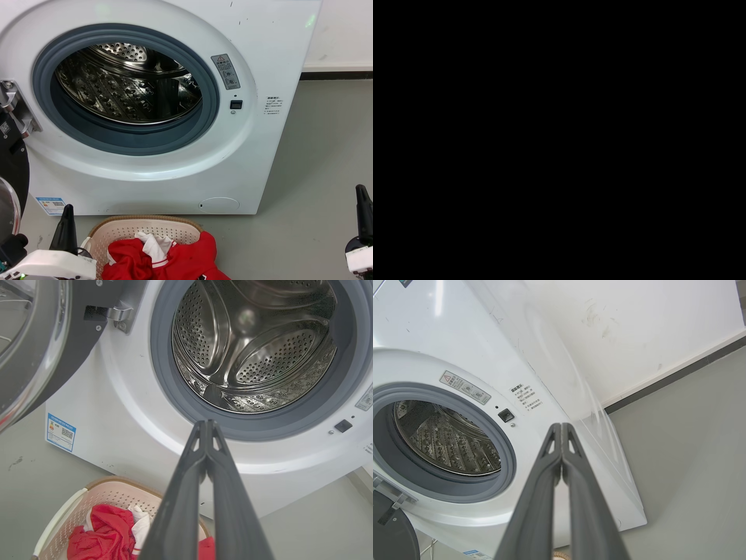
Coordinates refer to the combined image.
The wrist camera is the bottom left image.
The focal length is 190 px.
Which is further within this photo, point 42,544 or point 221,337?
point 221,337

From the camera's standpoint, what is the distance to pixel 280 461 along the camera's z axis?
0.403 meters

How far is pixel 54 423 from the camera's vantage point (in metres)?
0.481

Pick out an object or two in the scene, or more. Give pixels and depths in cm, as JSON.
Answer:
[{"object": "open door", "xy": [9, 358], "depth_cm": 19.1}]

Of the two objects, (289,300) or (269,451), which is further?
(289,300)

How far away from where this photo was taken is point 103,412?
0.418m

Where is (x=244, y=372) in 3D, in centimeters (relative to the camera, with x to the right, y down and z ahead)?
(22.0, -18.1, 70.6)

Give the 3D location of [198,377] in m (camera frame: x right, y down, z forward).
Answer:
(0.043, -0.166, 0.748)

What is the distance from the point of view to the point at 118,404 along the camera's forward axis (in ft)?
1.295

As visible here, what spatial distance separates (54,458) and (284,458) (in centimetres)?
58.2

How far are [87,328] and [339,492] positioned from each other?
1.440 m

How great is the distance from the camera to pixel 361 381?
0.883ft

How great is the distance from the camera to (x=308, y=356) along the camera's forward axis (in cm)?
62.3

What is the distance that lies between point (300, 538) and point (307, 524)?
0.339 feet

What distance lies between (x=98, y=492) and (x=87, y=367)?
0.858ft

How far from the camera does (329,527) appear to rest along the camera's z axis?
0.839m

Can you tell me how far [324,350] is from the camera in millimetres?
569

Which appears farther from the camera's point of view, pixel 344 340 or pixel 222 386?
pixel 222 386
